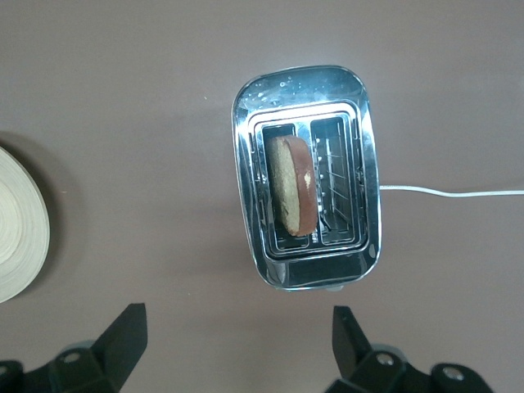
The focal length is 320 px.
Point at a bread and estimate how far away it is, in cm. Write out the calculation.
Pixel: (291, 172)
Opposite edges: (286, 135), (300, 235)
Span in the image = √((300 - 286)² + (235 - 135)²) = 101 px
Physical span ≈ 10.1 cm
Distance from the camera = focal length · physical span / span in the image = 320 · 10.1 / 101 = 32.0 cm
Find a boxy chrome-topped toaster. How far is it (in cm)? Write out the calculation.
Pixel: (315, 104)
Opposite edges: (295, 68), (321, 287)
Span in the image = √((321 - 295)² + (287 - 68)²) = 221 px
Physical span ≈ 24.7 cm
Distance from the camera = focal length · physical span / span in the image = 320 · 24.7 / 221 = 35.8 cm
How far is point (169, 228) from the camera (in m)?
0.55
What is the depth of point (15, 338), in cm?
58.4
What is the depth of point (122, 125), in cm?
52.5
